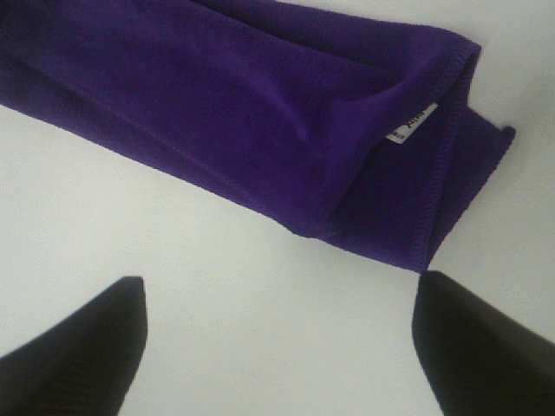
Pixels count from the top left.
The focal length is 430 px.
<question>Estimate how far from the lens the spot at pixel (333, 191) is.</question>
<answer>22.9 centimetres</answer>
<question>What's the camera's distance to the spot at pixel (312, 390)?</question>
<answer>26.4 centimetres</answer>
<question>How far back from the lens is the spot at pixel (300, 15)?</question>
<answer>22.2 centimetres</answer>
